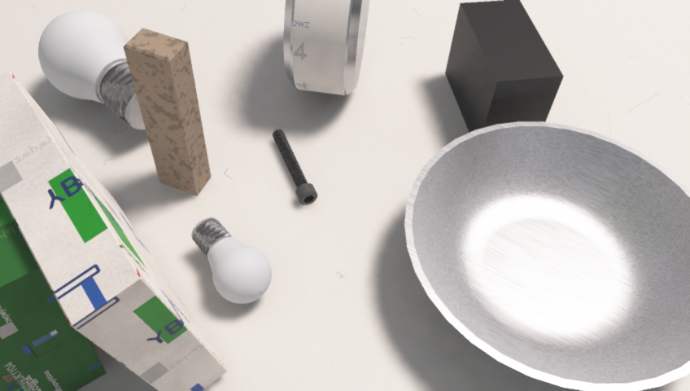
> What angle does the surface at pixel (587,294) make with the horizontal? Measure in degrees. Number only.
0
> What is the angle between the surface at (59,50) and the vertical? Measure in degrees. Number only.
43
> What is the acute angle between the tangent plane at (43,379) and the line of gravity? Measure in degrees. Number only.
0
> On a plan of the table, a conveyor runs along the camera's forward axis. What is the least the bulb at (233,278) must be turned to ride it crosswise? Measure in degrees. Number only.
50
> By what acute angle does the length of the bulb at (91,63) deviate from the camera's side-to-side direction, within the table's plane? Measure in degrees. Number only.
43
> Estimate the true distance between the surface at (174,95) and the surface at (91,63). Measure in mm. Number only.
79
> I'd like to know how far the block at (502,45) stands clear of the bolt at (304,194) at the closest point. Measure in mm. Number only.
89
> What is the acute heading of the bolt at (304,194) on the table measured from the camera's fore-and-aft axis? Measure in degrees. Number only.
26
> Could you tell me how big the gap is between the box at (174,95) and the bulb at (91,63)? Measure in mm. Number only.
19
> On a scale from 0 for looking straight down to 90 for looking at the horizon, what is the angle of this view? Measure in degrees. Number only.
39
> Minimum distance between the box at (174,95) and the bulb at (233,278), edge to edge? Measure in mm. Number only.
26
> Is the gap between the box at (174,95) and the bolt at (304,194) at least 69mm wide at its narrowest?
no
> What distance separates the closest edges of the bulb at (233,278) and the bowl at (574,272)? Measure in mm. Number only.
57
